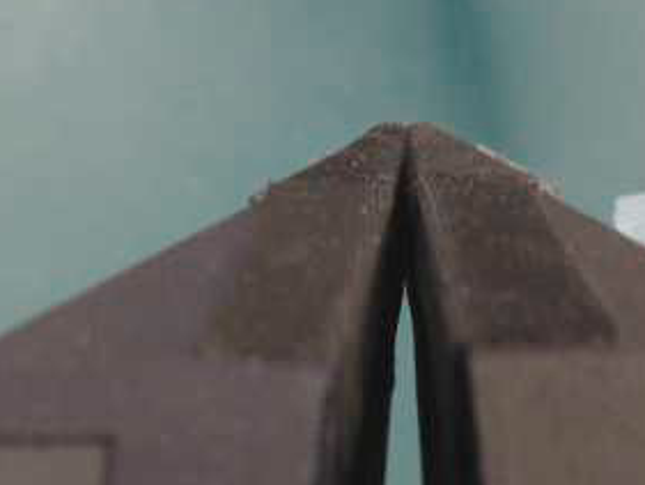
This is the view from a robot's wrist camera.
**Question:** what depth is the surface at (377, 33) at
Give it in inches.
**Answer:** From where the picture was taken, the surface at (377, 33) is about 14.1 inches away.

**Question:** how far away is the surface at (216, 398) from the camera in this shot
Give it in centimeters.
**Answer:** Relative to the camera, the surface at (216, 398) sits at a depth of 7.7 centimeters.

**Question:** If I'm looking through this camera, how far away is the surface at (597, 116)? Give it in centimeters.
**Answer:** From the viewpoint of this photo, the surface at (597, 116) is 34.5 centimeters away.

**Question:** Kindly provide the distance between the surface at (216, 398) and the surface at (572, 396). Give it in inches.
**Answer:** Taking depth into account, the surface at (216, 398) and the surface at (572, 396) are 0.7 inches apart.

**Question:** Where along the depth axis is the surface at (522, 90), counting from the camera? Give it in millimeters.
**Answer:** The distance from the camera to the surface at (522, 90) is 350 millimeters.

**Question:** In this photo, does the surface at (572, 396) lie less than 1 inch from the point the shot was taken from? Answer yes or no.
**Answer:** No.

